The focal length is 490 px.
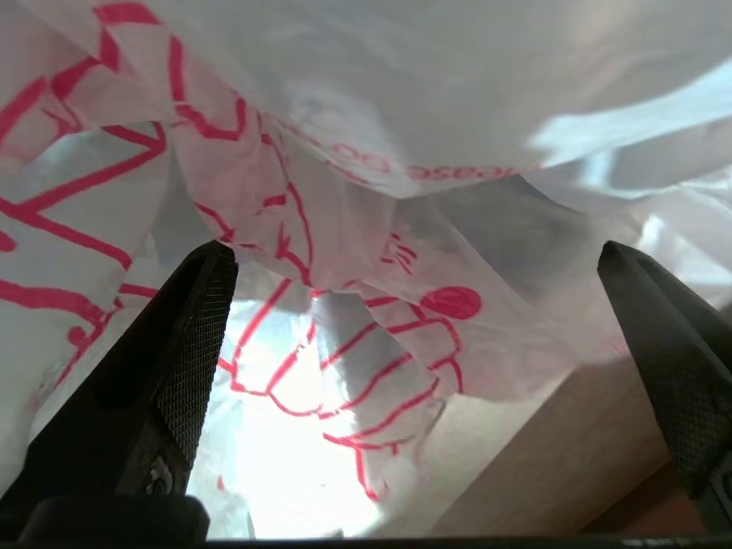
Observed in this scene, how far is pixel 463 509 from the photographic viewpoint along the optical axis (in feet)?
3.068

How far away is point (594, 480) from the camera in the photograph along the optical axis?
942 mm

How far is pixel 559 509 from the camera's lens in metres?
1.013

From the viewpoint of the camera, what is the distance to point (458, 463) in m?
0.804

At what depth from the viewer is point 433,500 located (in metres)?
0.884

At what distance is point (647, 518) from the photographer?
0.976 metres

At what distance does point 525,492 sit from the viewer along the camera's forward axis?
36.35 inches

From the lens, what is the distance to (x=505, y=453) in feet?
2.639

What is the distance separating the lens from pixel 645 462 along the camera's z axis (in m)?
0.926
